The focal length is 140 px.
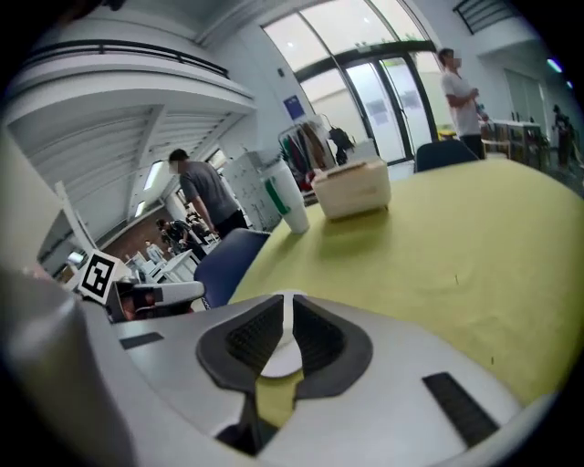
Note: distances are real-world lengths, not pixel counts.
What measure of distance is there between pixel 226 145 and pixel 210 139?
49.4 cm

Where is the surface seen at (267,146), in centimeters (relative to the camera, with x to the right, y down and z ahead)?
(-51.8, -182.8, 274.0)

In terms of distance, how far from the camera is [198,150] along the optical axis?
3.023 metres

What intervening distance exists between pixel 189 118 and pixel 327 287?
3253 millimetres

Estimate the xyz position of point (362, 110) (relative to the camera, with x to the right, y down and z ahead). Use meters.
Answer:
(1.425, -2.381, 2.068)

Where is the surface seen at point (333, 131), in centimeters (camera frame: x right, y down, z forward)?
(73.8, -171.9, 207.2)

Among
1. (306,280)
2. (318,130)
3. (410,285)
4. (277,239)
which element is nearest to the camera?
(410,285)

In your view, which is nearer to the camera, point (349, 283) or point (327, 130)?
point (349, 283)

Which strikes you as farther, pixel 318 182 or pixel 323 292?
pixel 318 182

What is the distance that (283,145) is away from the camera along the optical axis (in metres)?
2.418

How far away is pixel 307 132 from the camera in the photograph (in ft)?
6.796

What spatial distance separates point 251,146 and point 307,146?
4.681 feet

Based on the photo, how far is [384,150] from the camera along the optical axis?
2367 mm

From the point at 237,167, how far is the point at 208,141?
127.4 cm

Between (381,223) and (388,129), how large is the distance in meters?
3.235

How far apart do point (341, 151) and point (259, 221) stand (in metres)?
2.393

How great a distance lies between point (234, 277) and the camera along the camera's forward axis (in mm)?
422

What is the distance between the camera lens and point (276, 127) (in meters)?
2.466

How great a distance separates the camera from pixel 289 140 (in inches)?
88.35

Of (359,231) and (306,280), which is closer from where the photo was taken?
(306,280)

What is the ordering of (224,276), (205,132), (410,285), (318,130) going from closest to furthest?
(410,285), (224,276), (318,130), (205,132)

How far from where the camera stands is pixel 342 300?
0.203m

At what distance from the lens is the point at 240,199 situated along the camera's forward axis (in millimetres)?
3203
